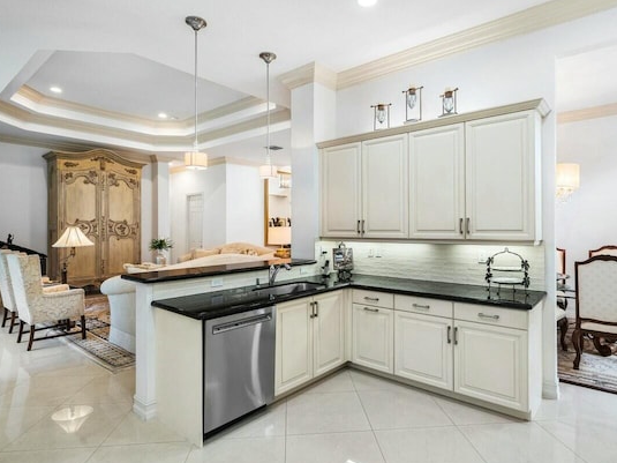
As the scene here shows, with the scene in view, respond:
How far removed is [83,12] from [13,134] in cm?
506

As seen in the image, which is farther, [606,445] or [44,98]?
[44,98]

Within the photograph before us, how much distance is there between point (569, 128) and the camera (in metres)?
5.46

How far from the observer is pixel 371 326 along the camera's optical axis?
336cm

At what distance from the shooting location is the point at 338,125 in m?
4.30

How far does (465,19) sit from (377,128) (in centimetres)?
127

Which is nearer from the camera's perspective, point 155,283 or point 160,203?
point 155,283

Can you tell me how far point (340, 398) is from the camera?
3.02m

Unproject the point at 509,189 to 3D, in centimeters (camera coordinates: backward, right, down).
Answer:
(-280, 157, -33)

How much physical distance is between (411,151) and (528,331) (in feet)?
5.75

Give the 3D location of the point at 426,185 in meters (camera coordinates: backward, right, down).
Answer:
(-3.24, 1.06, -0.41)

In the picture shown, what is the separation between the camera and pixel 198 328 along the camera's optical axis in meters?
2.38

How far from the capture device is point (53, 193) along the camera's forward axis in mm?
7192

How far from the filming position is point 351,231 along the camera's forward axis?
150 inches

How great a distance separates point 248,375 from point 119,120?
6454 millimetres

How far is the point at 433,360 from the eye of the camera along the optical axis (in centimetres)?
296

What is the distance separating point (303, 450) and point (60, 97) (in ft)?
21.9

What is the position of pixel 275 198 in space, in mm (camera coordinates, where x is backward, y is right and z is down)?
(-9943, -893, -907)

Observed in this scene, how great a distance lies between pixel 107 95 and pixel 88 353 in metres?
4.02

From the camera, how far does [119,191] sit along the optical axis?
25.5 feet

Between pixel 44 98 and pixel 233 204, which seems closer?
pixel 44 98

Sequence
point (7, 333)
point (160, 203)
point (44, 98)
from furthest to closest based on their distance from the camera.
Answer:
point (160, 203)
point (44, 98)
point (7, 333)

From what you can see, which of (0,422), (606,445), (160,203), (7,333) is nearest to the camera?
(606,445)
